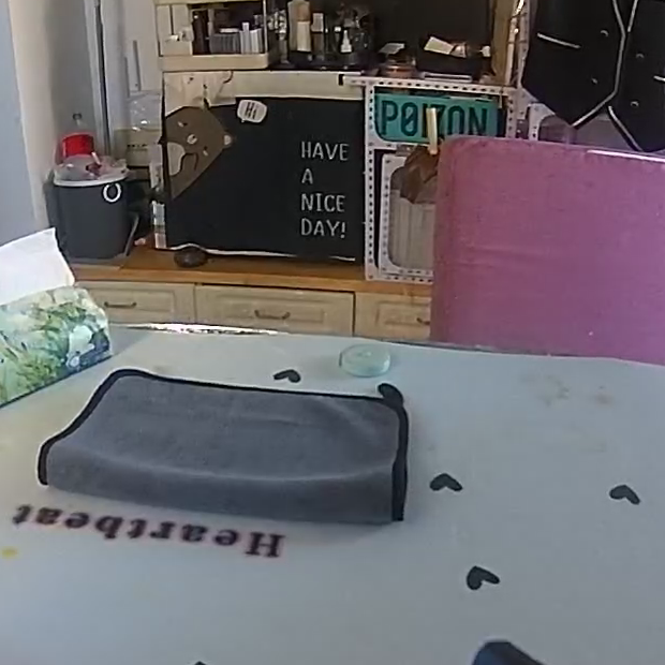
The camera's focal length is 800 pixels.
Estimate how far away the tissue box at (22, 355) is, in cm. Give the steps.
Physical size ≈ 9.5 cm
Edges: (0, 305), (37, 390)
Size in the image = √((37 − 0)² + (390 − 305)²) = 93 px
Distance = focal length × physical size ÷ size in the image = 800 × 9.5 ÷ 93 = 81.7 cm
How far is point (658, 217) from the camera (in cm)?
174.8
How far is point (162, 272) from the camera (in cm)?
244.5
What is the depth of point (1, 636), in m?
0.531
